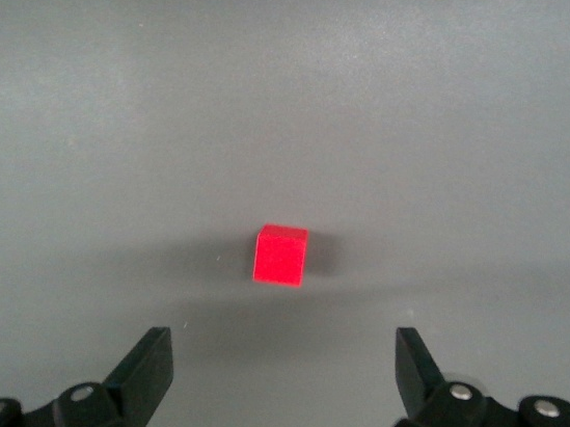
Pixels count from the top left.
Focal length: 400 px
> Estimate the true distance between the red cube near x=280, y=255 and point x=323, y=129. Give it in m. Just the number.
0.100
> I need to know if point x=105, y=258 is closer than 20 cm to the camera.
No.
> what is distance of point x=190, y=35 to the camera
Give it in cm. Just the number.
29.9
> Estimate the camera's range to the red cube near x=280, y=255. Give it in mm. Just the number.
283
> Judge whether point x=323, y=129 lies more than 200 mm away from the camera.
Yes.
